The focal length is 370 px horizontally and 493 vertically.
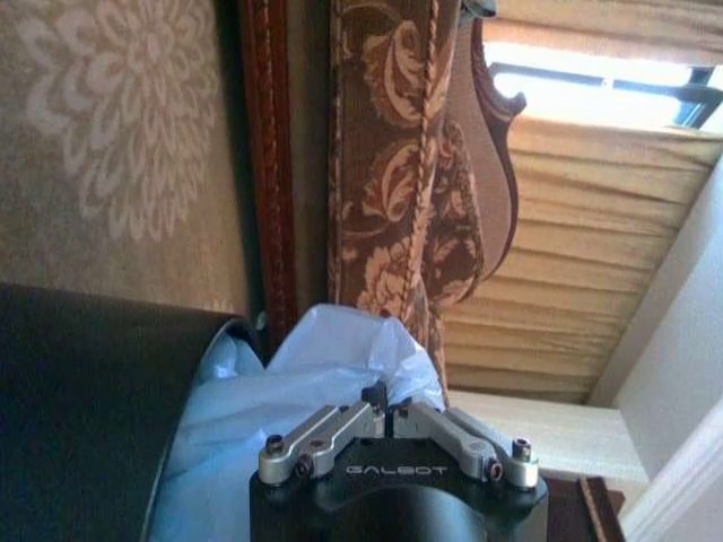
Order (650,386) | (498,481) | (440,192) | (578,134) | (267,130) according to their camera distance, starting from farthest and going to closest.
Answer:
(650,386), (578,134), (440,192), (267,130), (498,481)

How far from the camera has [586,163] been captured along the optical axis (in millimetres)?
2251

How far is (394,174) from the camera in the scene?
710 mm

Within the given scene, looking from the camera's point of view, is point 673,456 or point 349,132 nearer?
point 349,132

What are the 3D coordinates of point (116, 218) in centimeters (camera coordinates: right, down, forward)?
(-34.3, -6.0, 50.1)

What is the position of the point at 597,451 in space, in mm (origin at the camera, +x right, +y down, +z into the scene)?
(1620, 920, 2558)

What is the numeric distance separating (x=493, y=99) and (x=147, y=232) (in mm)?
1480

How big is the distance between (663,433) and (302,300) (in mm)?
2603

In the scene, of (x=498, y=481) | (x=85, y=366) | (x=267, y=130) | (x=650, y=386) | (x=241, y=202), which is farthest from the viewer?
(x=650, y=386)

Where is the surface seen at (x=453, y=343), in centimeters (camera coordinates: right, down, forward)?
(74.0, 42.9, 311.1)

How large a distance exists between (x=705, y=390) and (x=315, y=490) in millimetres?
2812

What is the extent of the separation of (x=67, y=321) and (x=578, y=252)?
112.45 inches

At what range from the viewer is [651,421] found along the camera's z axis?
245.2cm

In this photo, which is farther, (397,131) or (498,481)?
(397,131)

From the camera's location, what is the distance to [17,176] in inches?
14.29

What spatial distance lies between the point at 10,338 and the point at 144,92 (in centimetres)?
40.8

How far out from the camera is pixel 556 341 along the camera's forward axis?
2920 millimetres

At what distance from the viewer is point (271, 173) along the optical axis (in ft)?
2.59

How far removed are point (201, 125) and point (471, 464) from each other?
72.0 cm

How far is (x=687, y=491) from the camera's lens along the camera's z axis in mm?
2256

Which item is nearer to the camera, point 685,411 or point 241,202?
point 241,202

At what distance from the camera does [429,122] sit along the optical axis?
2.236 feet

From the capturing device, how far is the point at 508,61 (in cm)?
210.7
